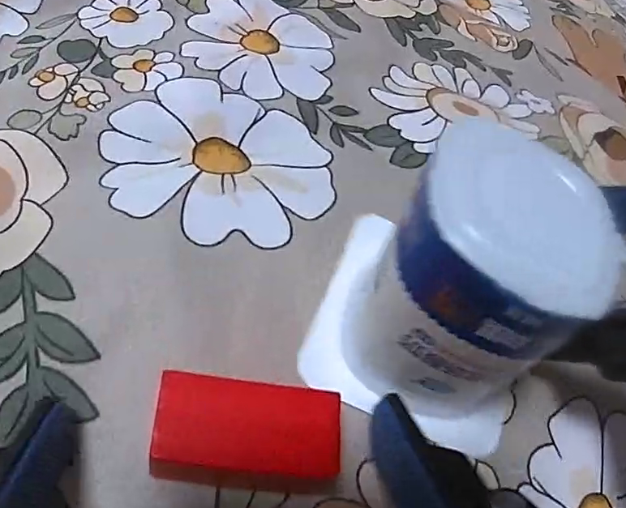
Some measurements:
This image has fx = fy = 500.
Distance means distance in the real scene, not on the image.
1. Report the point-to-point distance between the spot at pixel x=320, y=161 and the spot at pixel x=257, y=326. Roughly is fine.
0.07 m
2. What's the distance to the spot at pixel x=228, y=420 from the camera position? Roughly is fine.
0.10 m
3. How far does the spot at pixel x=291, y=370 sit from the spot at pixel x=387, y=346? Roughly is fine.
0.03 m
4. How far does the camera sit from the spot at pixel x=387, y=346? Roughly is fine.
0.11 m
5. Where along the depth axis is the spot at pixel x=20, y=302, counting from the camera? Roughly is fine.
0.12 m
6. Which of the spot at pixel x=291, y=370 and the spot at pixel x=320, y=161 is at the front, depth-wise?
The spot at pixel x=291, y=370
